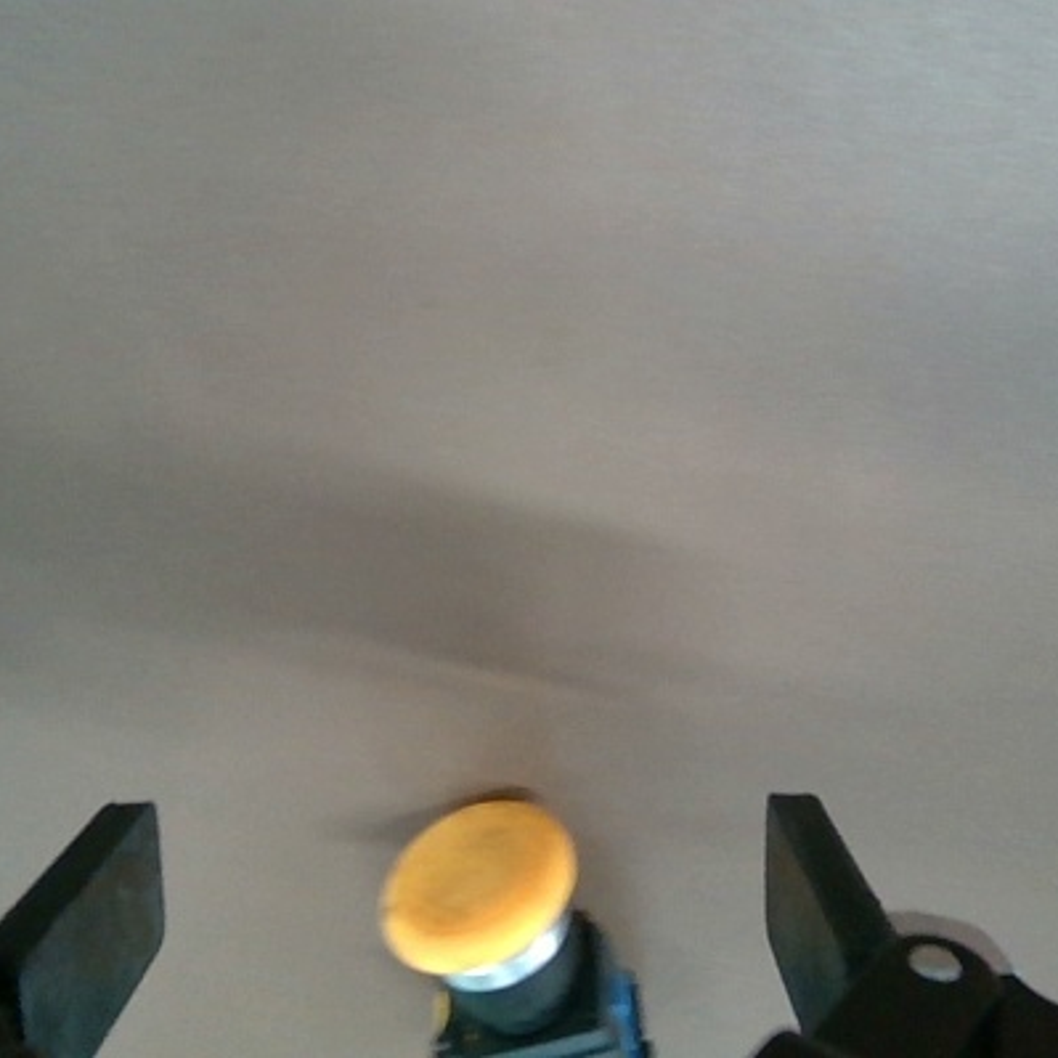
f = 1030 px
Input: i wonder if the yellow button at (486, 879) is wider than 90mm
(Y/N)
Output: N.
